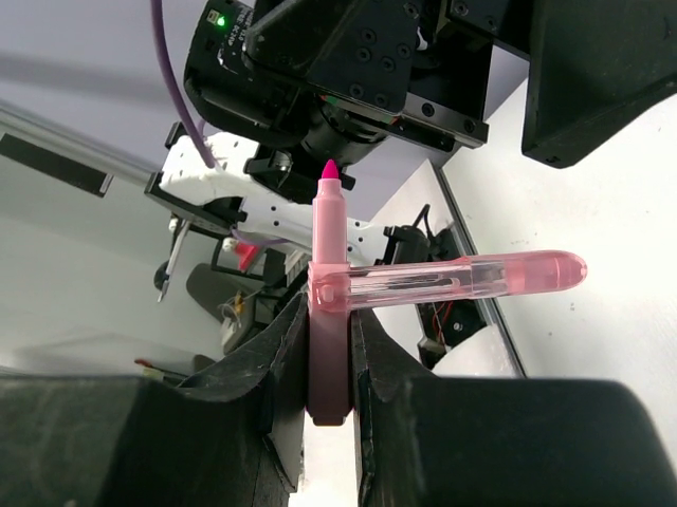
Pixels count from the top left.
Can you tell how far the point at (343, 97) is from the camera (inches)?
about 6 inches
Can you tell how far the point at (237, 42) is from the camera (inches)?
about 8 inches
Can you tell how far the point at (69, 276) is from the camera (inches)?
about 98 inches
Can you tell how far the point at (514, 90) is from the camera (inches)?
about 28 inches
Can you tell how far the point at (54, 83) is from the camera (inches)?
about 26 inches
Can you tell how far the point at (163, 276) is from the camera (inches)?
about 37 inches
